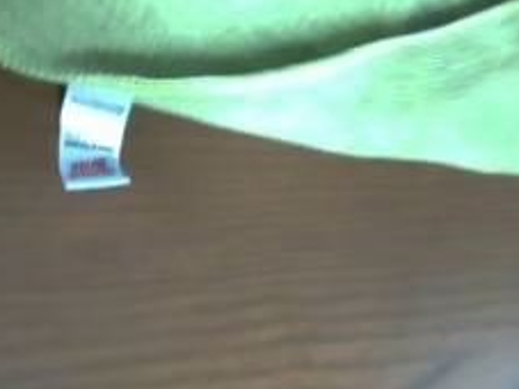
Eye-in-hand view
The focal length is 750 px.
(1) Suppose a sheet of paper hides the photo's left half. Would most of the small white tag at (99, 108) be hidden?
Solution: yes
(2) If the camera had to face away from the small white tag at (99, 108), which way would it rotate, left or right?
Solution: right
